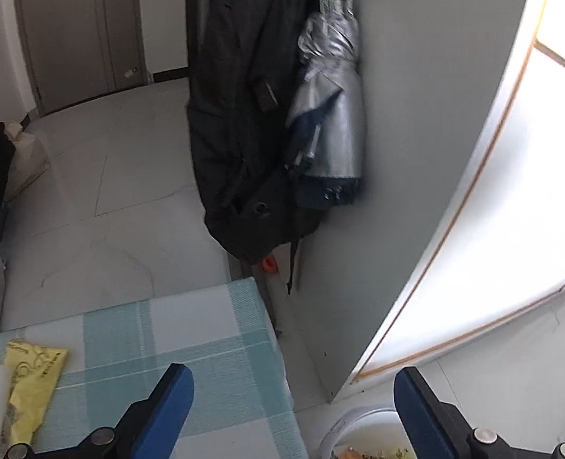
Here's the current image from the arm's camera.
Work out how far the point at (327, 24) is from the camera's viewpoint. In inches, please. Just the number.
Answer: 10.4
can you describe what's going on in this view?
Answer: it's an indoor room with a table covered in a blue-green and white checked pattern, and a crinkly yellow packet at its left edge. a black bag and a folded silver umbrella-like item hang by a pale panel, and a round whitish container sits low down near the gripper's dark fingers. there's a closed door in the background.
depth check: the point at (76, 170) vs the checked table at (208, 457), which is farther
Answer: point at (76, 170)
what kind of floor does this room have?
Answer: shiny pale tiles
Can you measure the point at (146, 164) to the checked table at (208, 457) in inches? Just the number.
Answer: 47.8
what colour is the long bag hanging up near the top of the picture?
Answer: the hanging bag is black.
